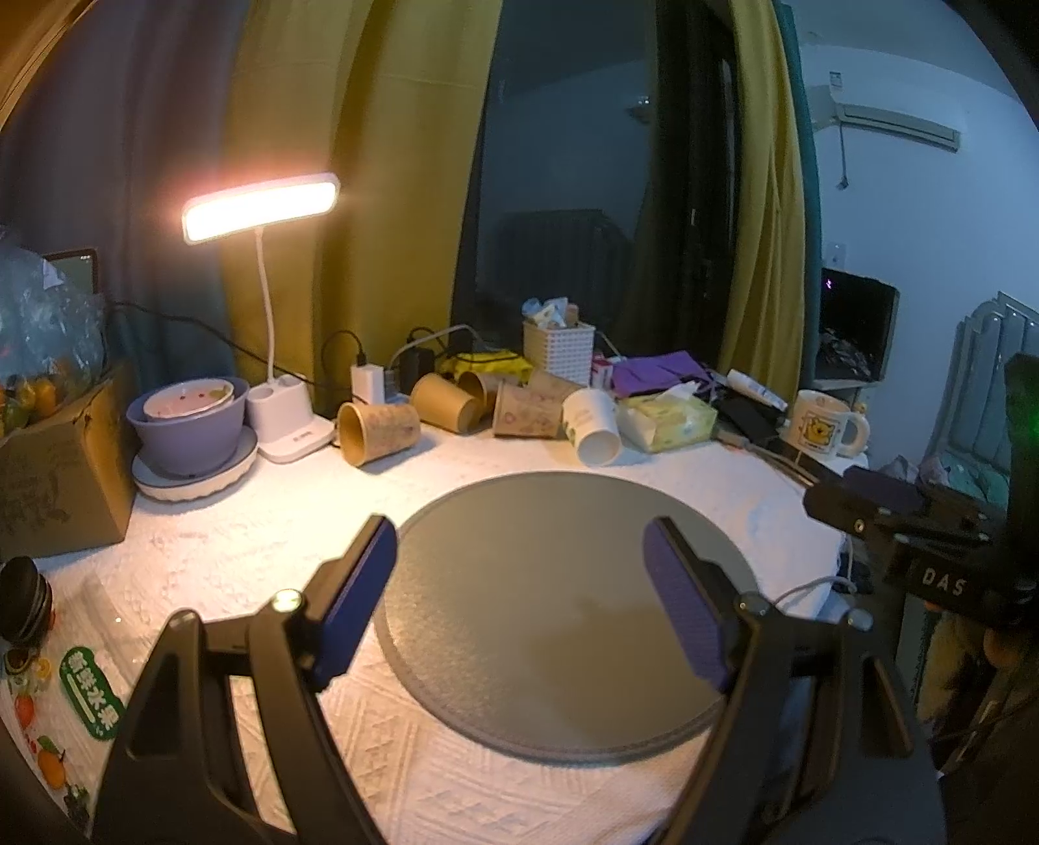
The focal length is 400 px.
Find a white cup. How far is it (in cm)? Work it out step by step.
Position in the image: (589, 412)
Edges: (565, 431), (616, 422)
Span in the image = sqrt((616 - 565)**2 + (431 - 422)**2) = 52 px
Actual span ~ 6.3 cm
Depth = focal length * actual span / span in the image = 400 * 6.3 / 52 = 48.5 cm
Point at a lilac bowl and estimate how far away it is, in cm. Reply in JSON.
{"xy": [186, 447], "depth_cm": 31.0}
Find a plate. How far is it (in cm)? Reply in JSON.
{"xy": [207, 482], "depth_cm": 31.4}
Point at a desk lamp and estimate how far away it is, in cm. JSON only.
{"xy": [283, 418], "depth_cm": 44.7}
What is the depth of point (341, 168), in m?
0.415
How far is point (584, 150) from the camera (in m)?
0.815
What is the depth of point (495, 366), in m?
0.625
